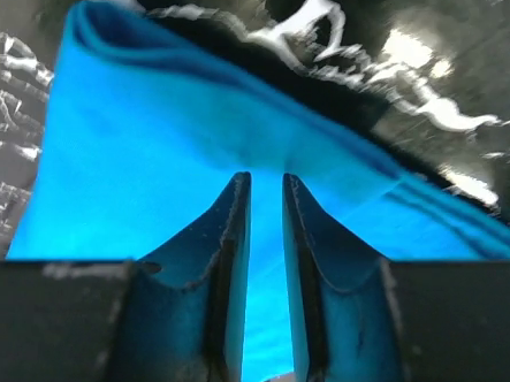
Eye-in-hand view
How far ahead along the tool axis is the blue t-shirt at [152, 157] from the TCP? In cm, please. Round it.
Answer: 2 centimeters
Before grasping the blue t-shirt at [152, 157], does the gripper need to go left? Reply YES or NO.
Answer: YES
